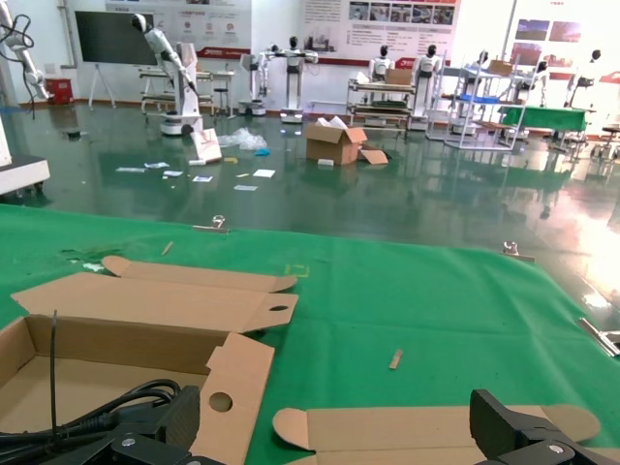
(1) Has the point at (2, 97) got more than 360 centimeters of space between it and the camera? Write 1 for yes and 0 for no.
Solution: 1
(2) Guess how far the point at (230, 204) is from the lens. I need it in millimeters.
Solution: 2934 millimeters
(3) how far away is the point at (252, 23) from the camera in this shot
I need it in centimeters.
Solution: 529.1 centimeters
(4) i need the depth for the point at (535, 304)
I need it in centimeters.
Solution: 56.1 centimeters
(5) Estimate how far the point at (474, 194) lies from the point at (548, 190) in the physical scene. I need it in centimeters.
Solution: 85.4 centimeters
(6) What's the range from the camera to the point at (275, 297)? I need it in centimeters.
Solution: 51.7 centimeters
